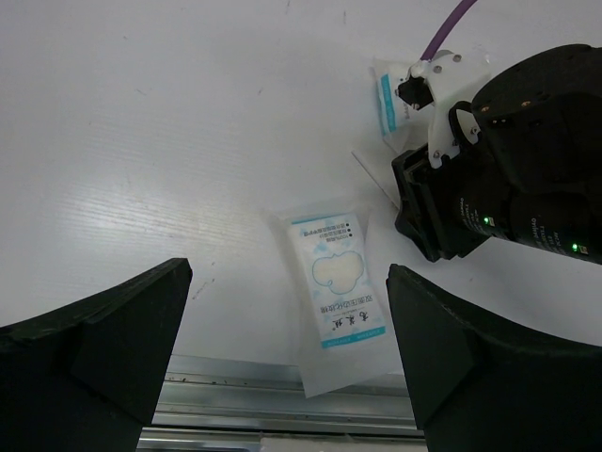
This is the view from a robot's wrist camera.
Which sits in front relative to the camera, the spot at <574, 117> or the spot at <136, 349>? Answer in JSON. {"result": "spot at <136, 349>"}
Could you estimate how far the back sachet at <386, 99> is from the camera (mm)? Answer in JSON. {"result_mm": 384}
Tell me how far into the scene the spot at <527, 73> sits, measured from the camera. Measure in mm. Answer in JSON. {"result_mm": 183}
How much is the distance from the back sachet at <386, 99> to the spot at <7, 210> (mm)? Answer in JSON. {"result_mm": 374}
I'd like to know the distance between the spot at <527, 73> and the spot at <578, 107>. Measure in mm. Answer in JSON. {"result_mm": 36}
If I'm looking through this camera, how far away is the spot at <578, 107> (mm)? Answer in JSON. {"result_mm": 158}
